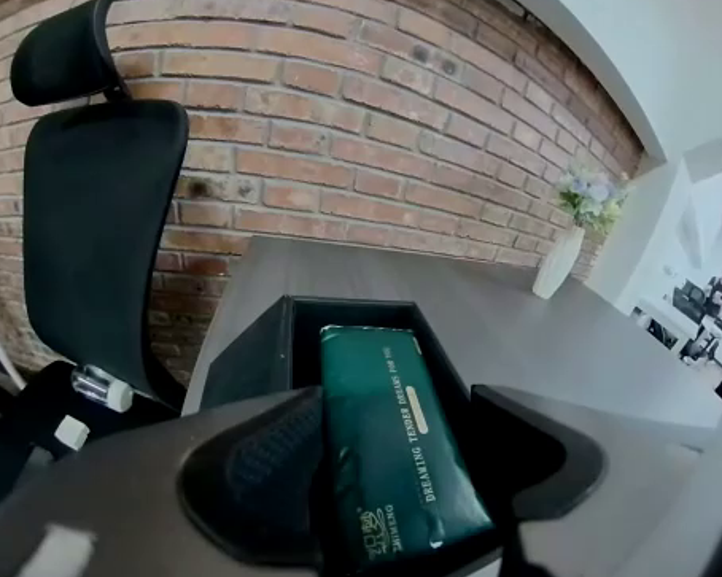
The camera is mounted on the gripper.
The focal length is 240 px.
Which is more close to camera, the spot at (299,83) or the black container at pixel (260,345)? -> It looks like the black container at pixel (260,345) is nearer.
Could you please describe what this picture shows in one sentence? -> A gripper's dark fingers are positioned around a green packet in a black box on a grey table, with a black office chair, a brick wall and a vase of flowers nearby.
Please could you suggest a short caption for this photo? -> Gripper reaching for a green packet
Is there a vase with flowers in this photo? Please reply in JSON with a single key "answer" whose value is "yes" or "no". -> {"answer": "yes"}
